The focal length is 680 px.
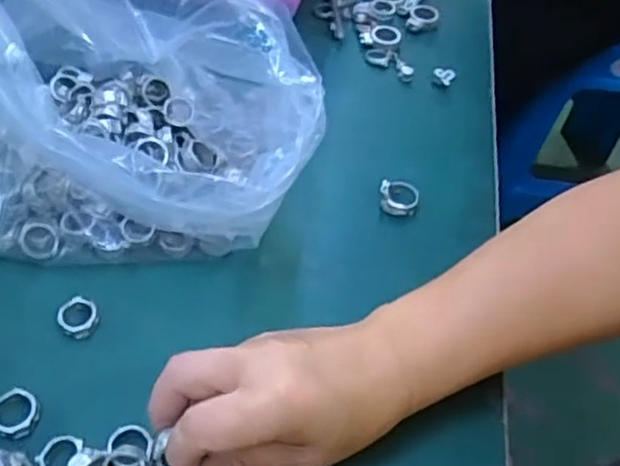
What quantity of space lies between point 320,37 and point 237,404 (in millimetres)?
369

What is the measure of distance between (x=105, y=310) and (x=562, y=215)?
0.258 m

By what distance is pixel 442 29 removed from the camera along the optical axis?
588mm

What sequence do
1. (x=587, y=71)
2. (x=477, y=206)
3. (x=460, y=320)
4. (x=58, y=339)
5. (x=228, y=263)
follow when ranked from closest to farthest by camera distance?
1. (x=460, y=320)
2. (x=58, y=339)
3. (x=228, y=263)
4. (x=477, y=206)
5. (x=587, y=71)

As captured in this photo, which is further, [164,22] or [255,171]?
[164,22]

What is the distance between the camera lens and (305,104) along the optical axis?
374 mm

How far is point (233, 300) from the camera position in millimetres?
404

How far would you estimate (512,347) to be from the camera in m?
0.344

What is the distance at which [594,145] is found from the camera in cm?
155.7

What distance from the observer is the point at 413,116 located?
0.525 m

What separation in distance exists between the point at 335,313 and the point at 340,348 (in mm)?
73

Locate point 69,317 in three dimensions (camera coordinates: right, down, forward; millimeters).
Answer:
(-134, 47, 382)

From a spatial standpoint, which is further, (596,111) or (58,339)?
(596,111)

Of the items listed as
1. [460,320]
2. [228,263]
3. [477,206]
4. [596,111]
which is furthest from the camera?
[596,111]

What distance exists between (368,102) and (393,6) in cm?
13.1

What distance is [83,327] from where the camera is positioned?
37.8cm

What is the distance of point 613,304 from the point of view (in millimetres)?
341

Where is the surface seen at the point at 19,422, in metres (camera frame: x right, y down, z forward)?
(-0.147, 0.096, 0.347)

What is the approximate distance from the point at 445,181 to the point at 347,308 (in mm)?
133

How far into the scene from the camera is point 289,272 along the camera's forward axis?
42.0 cm

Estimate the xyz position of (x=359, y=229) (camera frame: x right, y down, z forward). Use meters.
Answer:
(0.033, -0.002, 0.450)

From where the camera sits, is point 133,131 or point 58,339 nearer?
point 58,339

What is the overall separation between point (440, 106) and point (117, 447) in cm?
34.7
